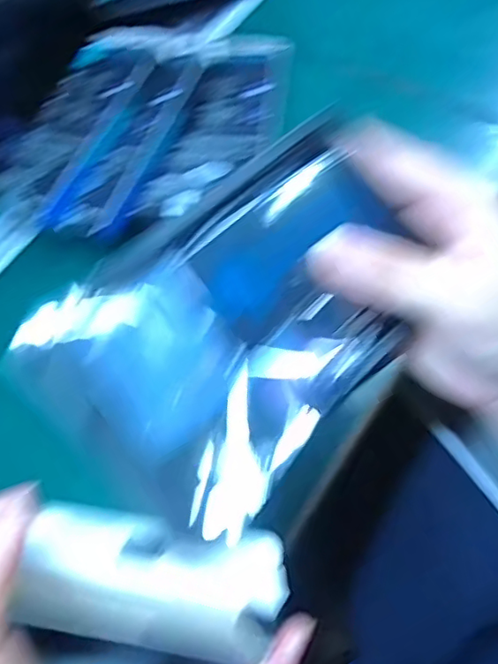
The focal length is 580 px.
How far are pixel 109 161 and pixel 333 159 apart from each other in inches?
9.44

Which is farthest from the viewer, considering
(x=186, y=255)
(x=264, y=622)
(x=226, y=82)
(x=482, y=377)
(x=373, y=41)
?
(x=373, y=41)

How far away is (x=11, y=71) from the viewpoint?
1.667 feet

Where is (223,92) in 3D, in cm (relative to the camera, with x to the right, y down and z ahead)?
(-2.0, -19.2, 47.0)

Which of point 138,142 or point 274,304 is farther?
point 138,142

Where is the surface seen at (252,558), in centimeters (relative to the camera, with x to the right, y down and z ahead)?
(0.1, 7.7, 19.6)

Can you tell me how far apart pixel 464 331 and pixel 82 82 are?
39.4 centimetres

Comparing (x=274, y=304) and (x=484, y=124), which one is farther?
(x=484, y=124)

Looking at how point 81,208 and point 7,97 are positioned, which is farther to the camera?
point 7,97

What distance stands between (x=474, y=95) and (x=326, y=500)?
1.165ft

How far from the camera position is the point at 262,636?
171mm

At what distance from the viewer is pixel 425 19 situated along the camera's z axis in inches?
21.07

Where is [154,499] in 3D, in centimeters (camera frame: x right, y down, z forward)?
(-3.3, 5.9, 20.3)

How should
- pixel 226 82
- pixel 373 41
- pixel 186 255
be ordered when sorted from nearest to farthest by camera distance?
pixel 186 255 → pixel 226 82 → pixel 373 41

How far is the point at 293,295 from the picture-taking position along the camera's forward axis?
0.760 ft

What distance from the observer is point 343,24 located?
54.8 cm

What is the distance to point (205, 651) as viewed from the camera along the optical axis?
0.556ft

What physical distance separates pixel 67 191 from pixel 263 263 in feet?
0.842

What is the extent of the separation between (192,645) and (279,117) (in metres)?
0.384

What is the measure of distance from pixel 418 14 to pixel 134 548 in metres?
0.540

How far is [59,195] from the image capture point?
0.430 metres

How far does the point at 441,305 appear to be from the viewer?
224 millimetres

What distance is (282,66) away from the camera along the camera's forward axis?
1.561 ft
